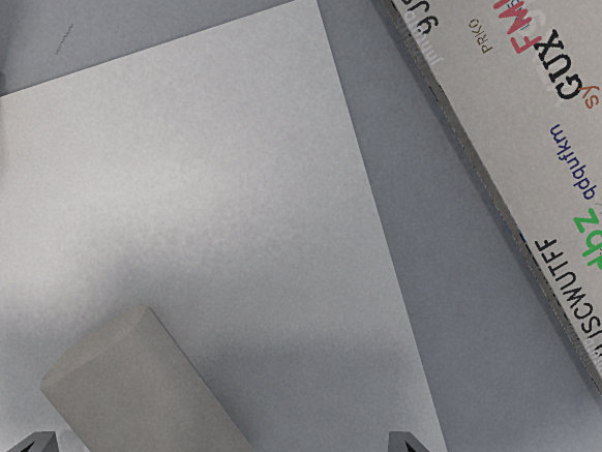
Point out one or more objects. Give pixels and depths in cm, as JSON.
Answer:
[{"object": "charger", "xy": [143, 401], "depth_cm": 11.5}]

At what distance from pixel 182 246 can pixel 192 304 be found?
14mm

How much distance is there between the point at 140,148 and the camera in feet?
0.41

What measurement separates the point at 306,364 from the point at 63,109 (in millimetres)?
79

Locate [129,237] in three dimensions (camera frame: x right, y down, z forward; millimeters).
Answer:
(-38, 3, 129)

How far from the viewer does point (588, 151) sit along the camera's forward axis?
122 millimetres

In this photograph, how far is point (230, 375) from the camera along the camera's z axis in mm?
137

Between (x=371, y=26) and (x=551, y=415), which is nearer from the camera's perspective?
(x=371, y=26)

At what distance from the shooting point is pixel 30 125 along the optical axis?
0.12m

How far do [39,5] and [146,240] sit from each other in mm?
54

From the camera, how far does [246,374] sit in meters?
0.14

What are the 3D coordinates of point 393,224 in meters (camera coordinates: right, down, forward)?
(0.021, 0.000, 0.133)

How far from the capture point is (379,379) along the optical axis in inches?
5.44

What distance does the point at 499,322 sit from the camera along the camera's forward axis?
5.48 inches

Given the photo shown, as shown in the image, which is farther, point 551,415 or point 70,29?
point 551,415

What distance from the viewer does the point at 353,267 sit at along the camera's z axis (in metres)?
0.13

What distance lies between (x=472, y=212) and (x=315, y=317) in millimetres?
44
